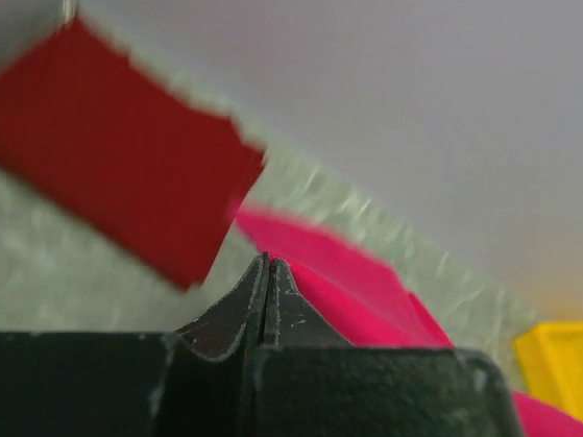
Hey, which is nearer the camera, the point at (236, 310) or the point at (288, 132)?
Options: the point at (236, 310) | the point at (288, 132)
the point at (236, 310)
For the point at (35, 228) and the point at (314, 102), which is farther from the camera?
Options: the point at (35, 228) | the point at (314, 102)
the point at (314, 102)
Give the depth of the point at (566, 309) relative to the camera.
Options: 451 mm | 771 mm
771 mm
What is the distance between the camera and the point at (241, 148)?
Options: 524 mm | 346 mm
524 mm
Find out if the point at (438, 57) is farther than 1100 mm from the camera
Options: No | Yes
No
